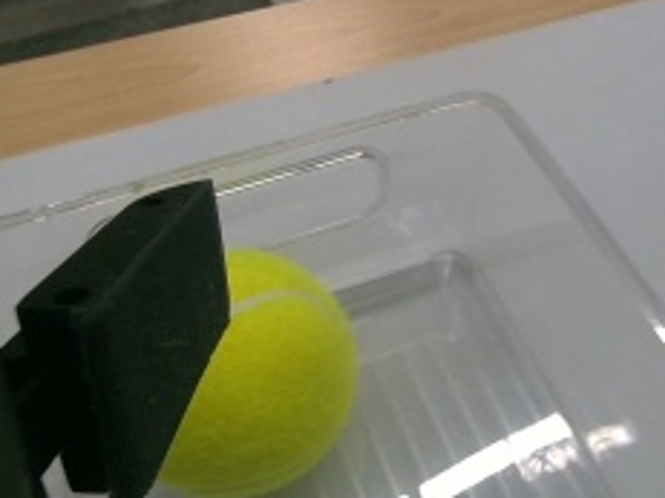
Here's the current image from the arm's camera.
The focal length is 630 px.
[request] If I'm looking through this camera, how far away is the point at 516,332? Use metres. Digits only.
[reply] 0.215
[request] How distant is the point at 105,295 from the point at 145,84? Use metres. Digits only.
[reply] 0.296
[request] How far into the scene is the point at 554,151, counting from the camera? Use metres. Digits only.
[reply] 0.269
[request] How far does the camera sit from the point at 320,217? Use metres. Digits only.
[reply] 0.254
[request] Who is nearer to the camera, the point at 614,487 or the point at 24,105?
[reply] point at 614,487
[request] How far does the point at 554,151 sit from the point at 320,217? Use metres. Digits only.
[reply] 0.108
